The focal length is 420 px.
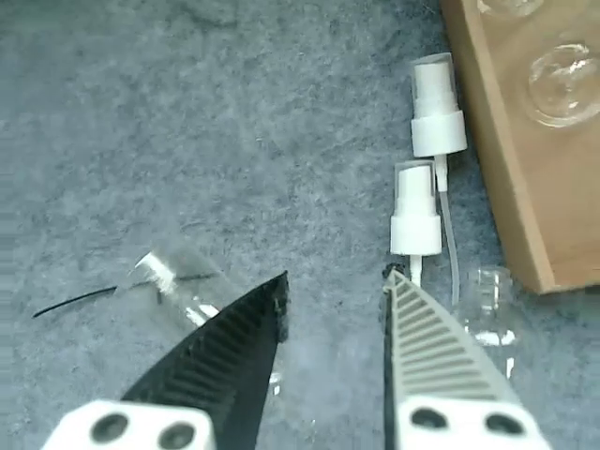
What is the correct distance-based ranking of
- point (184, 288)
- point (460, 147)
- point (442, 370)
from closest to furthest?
1. point (442, 370)
2. point (460, 147)
3. point (184, 288)

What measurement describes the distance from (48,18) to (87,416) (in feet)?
0.749

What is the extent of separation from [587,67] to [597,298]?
10.2 centimetres

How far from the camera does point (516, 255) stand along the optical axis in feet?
0.576

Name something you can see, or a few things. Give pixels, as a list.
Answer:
- thin black wire [70,301]

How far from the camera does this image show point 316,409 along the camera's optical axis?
0.219m

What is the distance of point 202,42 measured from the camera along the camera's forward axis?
0.211m

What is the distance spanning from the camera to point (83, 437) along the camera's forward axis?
71mm

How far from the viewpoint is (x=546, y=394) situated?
0.200 m

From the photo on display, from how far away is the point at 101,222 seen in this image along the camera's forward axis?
8.98 inches

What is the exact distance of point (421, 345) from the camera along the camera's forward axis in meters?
0.099

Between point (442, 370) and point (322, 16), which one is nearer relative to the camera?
point (442, 370)

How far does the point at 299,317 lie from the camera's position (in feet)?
0.704

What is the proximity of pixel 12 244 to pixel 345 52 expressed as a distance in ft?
0.684

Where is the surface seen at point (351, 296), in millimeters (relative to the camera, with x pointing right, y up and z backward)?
(25, -36, -209)

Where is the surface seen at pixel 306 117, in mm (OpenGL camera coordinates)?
(3, 52, -205)

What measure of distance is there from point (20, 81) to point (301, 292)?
0.190 m

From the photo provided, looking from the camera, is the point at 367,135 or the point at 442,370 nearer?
the point at 442,370
